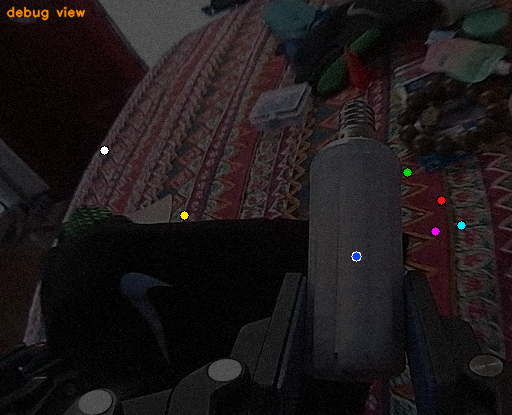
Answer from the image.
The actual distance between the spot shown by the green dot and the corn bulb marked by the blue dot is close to 29.4 cm.
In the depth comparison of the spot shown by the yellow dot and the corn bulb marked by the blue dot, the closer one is the corn bulb marked by the blue dot.
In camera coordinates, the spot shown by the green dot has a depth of 37.6 cm.
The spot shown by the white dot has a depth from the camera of 80.4 cm.
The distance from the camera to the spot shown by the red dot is 34.0 cm.
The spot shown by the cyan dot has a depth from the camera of 31.6 cm.
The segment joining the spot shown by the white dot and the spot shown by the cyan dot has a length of 68.0 cm.
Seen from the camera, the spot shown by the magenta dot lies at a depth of 32.6 cm.
